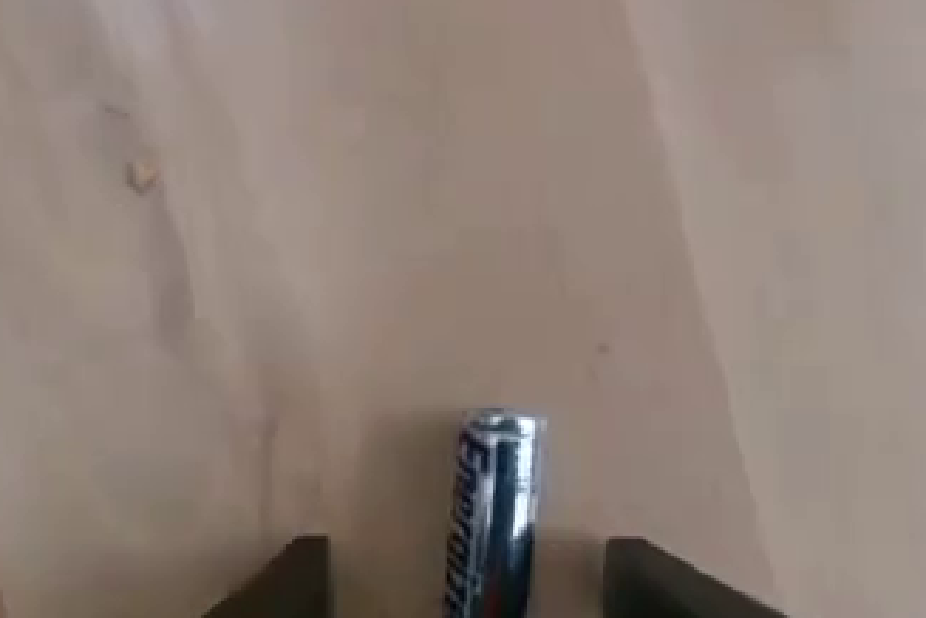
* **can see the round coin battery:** No
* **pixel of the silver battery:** x=479, y=605
